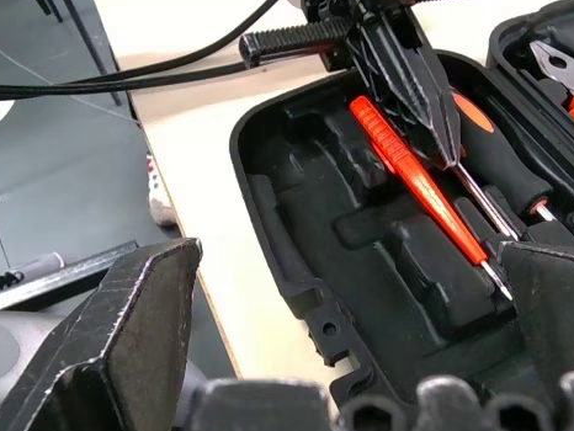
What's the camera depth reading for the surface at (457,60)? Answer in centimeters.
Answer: 25.4
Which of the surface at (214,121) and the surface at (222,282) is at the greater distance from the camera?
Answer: surface at (214,121)
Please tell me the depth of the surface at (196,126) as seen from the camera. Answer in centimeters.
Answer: 27.7
